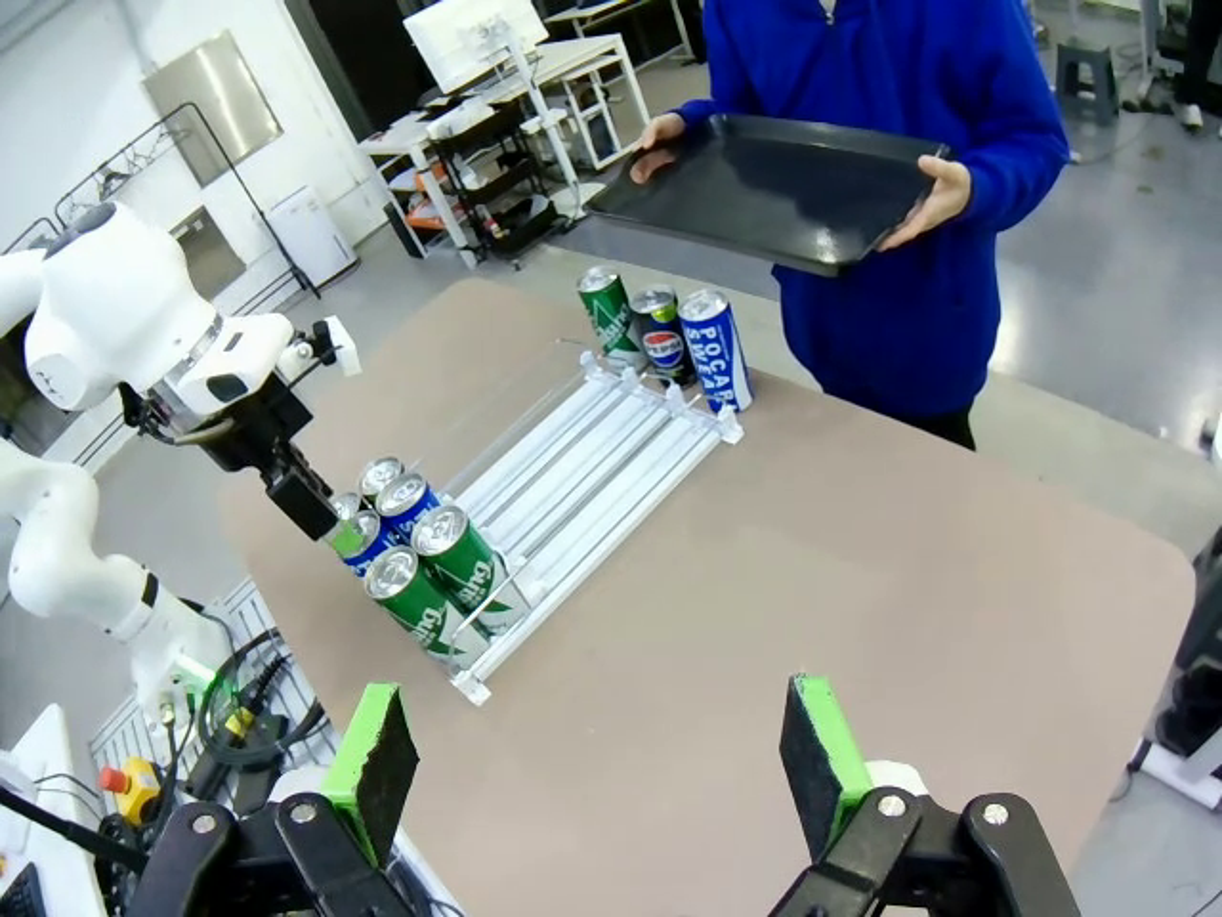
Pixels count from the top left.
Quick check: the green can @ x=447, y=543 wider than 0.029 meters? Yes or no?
Yes
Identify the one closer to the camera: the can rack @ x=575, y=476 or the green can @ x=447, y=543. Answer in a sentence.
The closer one is the green can.
